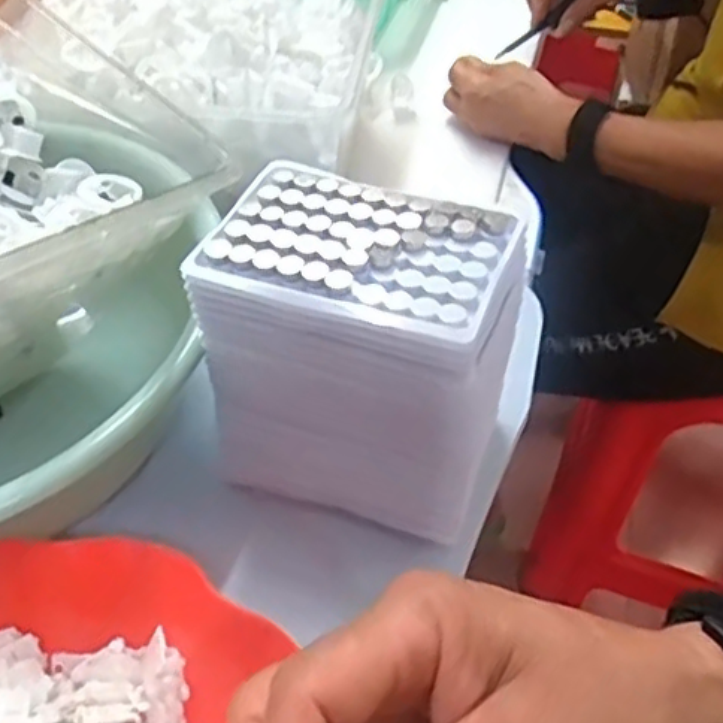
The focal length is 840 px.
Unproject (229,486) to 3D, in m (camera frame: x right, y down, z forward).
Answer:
(-0.069, 0.065, 0.441)

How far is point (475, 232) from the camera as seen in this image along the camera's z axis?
0.376 metres

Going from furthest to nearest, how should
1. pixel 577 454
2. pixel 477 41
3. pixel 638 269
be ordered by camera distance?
pixel 477 41, pixel 577 454, pixel 638 269

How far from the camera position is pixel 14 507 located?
1.117ft

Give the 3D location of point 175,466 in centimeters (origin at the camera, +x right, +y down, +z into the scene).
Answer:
(-9.9, 5.6, 45.2)

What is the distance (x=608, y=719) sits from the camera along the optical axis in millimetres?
204

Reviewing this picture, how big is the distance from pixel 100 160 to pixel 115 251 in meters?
0.116

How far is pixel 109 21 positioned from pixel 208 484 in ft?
1.250

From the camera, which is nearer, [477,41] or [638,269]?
[638,269]

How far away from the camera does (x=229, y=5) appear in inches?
25.39

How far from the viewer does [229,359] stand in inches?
15.13

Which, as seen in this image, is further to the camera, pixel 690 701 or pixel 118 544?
pixel 118 544

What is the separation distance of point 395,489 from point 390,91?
1.704 ft

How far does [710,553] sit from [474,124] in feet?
2.917

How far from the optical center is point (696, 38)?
2.937 ft

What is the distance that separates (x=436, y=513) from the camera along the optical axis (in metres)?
0.406

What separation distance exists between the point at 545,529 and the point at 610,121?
58.9 centimetres

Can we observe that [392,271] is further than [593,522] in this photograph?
No

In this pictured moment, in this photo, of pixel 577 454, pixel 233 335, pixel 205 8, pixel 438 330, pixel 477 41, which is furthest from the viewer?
pixel 477 41

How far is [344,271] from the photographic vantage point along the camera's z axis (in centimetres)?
35.1

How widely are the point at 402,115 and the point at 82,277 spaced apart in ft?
1.599

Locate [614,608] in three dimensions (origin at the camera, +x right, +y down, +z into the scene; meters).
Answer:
(0.319, 0.312, 1.073)

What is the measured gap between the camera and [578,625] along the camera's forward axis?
218mm
